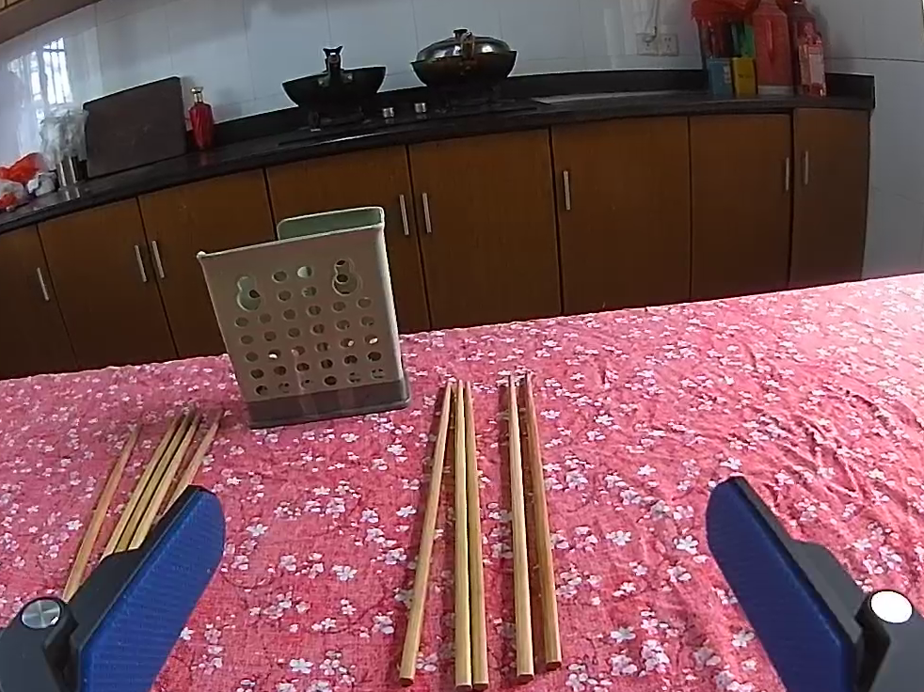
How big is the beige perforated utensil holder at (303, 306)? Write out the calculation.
Actual span ≈ 15.5 cm
Edge pixels: (288, 219), (318, 420)
Apparent span = √((318 - 288)² + (420 - 219)²) = 203 px
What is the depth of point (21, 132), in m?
1.732
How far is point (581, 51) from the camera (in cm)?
191.7
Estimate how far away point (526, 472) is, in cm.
35.0
